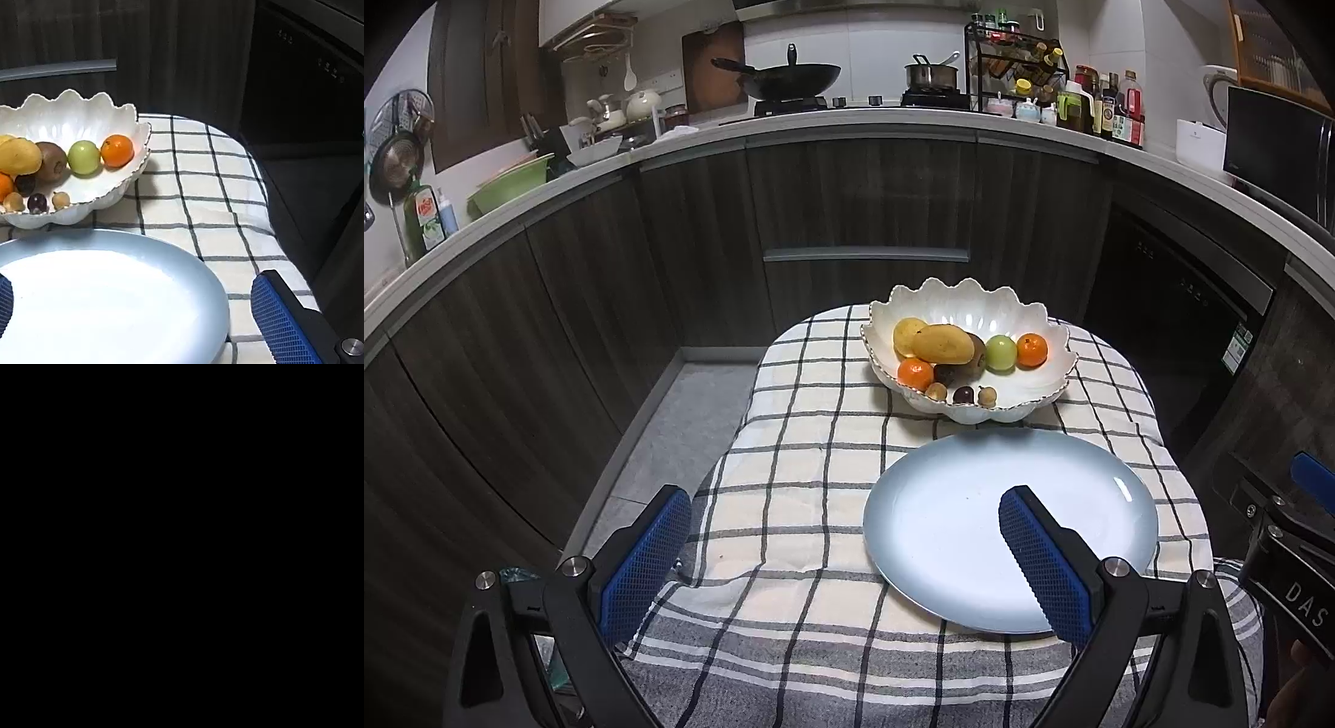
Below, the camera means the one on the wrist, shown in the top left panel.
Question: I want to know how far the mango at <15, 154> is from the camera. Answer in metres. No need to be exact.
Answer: 0.42 metres

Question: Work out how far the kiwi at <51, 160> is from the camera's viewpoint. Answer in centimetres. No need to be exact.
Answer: 45 centimetres

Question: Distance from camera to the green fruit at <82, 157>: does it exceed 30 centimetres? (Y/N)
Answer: Y

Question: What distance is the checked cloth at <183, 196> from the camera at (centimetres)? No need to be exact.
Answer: 49 centimetres

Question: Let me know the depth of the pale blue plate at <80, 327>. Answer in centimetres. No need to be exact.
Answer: 32 centimetres

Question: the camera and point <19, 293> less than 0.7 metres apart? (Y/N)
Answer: Y

